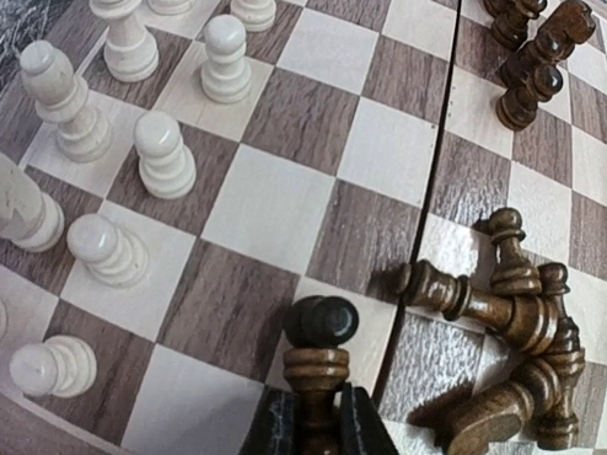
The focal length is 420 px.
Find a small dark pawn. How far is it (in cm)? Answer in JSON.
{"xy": [320, 322], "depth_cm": 9.0}
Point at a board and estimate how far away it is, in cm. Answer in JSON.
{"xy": [365, 155], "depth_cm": 12.8}
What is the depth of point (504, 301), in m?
0.104
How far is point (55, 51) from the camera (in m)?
0.082
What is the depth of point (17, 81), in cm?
11.8
